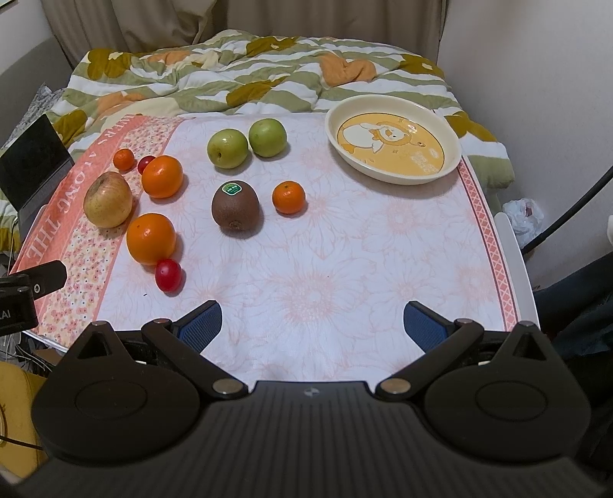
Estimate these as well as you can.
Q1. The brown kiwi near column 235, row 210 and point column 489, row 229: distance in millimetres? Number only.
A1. 302

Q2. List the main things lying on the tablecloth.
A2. Several fruits and a cartoon-printed bowl.

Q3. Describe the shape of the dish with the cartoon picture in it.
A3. It is round and shallow with a raised rim.

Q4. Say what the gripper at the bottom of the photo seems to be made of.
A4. It seems to be made mostly of black plastic.

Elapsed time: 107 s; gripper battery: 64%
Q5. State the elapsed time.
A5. 107 s

